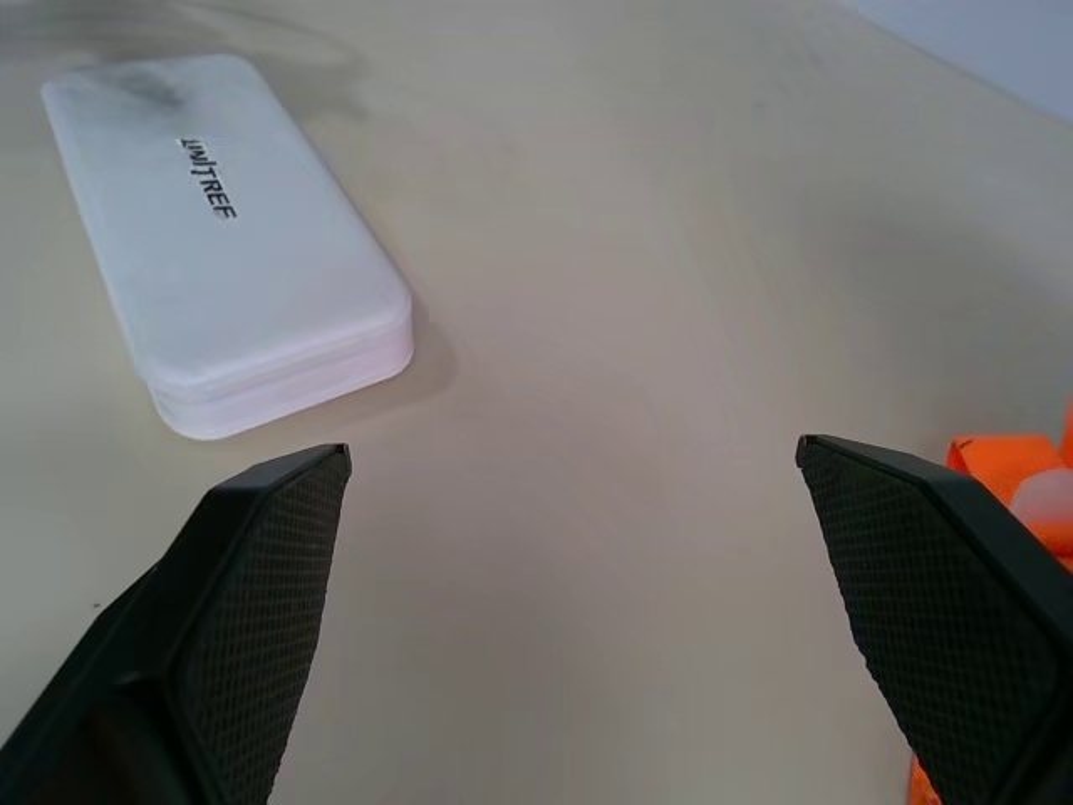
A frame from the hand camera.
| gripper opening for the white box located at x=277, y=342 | 7.6 centimeters |
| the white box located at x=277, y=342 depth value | 17.8 centimeters |
